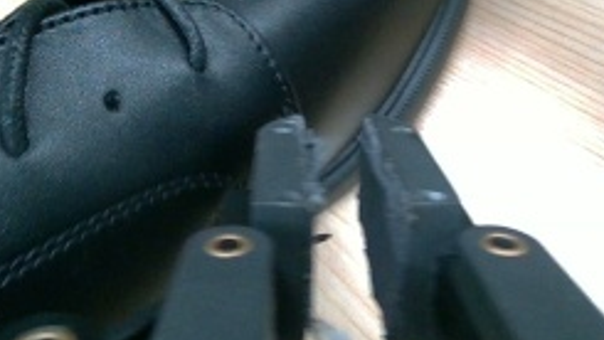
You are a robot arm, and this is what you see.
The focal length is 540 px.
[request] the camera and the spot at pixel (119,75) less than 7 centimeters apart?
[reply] No.
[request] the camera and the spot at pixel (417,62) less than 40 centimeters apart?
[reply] Yes.
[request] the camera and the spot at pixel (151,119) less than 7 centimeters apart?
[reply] No.
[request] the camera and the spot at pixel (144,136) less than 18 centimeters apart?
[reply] Yes.
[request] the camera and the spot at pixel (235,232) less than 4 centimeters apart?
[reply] No.
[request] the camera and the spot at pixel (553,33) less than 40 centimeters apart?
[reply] Yes.
